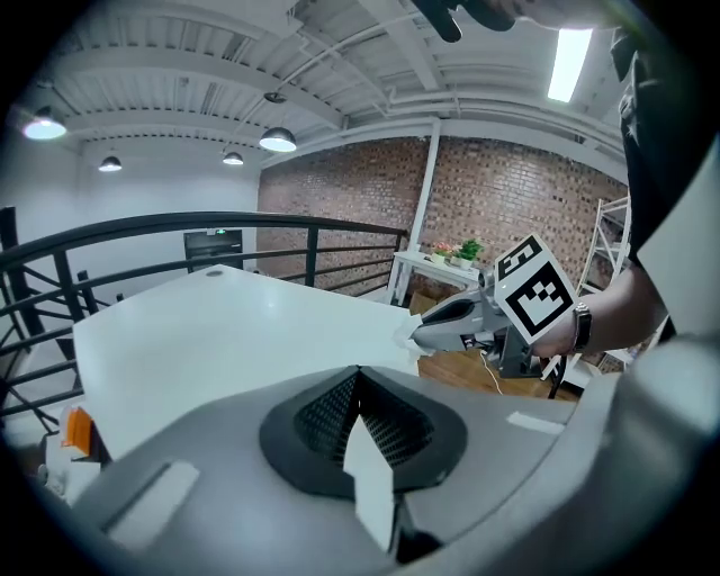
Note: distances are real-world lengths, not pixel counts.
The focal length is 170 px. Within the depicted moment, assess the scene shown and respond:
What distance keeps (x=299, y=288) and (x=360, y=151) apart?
3043mm

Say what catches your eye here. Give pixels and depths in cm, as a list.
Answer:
- tissue (407, 332): 22.0 cm

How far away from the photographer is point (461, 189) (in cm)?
181.0

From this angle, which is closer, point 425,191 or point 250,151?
point 425,191

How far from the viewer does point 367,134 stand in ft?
7.67

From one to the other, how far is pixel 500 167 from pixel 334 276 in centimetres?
317.8

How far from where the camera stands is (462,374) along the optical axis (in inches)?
52.75

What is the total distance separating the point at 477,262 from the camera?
189.7cm

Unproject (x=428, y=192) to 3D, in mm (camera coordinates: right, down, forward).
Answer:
(851, -1201, 1962)

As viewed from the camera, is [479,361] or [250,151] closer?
[479,361]

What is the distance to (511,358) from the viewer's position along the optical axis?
0.457ft

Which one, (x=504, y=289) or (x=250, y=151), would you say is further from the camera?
(x=250, y=151)

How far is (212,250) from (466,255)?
21.672ft

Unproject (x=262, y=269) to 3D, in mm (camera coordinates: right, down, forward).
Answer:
(-3517, -578, 5520)

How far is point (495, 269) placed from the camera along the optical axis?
0.542 ft

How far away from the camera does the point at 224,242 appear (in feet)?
15.04

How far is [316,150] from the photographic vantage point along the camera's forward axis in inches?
119.67

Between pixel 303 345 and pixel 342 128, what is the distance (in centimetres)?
379.6
